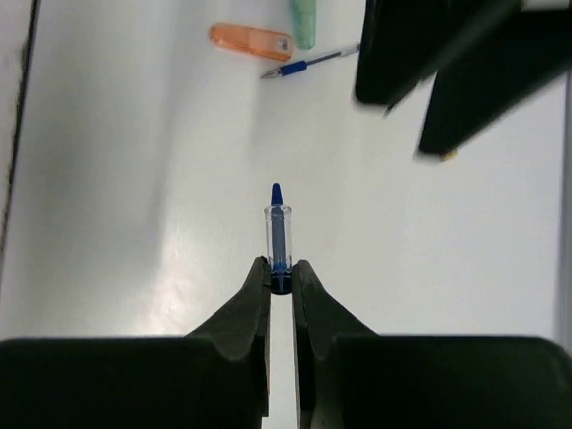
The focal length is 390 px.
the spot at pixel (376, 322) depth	44.9 cm.
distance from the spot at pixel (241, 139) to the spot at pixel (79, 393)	37.0 cm.
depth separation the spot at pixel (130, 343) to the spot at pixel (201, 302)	33.6 cm.
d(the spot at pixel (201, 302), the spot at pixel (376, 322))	20.5 cm.
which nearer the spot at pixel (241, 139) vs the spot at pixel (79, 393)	The spot at pixel (79, 393).
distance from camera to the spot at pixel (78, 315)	33.1 cm.
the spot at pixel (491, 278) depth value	52.4 cm.
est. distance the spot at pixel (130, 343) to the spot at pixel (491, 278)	57.5 cm.
